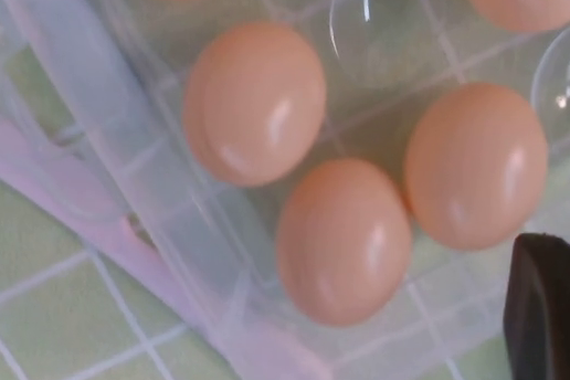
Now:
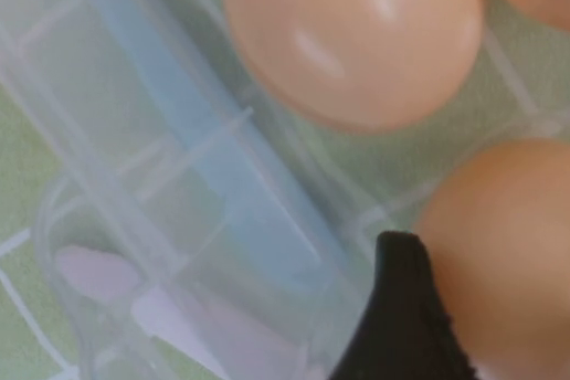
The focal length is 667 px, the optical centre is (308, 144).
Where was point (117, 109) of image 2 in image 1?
out of view
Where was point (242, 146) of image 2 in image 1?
[77, 21]
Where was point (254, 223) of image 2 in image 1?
[82, 77]
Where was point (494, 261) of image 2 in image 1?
[236, 76]
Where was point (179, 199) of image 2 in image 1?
[25, 56]
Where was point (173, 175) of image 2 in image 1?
[23, 37]
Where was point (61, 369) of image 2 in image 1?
out of view
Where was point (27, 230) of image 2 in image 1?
out of view
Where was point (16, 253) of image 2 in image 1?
out of view
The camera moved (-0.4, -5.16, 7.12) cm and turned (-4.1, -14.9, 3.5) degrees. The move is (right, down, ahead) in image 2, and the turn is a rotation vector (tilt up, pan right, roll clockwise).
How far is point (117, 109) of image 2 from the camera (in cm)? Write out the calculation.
In image 1: out of view, so can't triangulate
Estimated depth ≈ 14.9 cm
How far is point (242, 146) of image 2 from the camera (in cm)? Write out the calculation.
In image 1: (77, 21)
Lens distortion: small
With the camera's turn undone = (77, 21) rotated by (4.1, 14.9, -3.5) degrees = (249, -12)
Shift in y = -12 - 146 = -158 px
Pixels from centre = -12 - 144 = -156 px
Depth = (focal length * move down - pixels from centre * move ahead) / shift = (667 * (-5.16) - (-156) * 7.12) / (-158) = (-3441.72 - (-1110.72)) / (-158) = -2331 / (-158) = 14.8 cm
